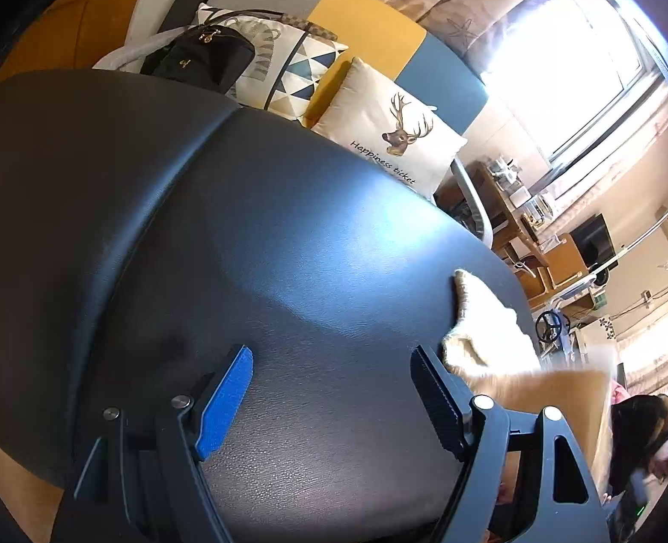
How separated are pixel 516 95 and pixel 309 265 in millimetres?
1496

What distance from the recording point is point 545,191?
47.80 inches

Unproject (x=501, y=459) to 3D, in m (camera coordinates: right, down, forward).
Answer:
(0.044, 0.048, 0.045)

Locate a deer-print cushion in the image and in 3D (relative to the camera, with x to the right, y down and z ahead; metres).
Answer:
[399,140], at (0.213, -0.430, 0.766)

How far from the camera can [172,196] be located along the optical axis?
22.0cm

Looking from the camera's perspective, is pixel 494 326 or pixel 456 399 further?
pixel 494 326

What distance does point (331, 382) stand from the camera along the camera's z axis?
0.216 m

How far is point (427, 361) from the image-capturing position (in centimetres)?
9.8

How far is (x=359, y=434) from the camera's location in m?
0.202

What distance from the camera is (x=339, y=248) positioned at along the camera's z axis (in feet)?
0.996

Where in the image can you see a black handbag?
(202, 54)

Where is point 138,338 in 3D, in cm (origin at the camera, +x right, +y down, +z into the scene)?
(-14.4, 4.8, 14.9)

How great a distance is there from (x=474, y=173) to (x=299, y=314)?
1492 millimetres

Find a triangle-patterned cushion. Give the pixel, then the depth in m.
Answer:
(292, 58), 0.562 m

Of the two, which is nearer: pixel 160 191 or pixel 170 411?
pixel 170 411

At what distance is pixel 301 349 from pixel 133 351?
0.139 m

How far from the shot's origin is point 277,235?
26.5 cm

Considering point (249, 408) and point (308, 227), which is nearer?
point (249, 408)

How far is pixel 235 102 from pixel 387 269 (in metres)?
0.370

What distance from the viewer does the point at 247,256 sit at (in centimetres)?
23.5
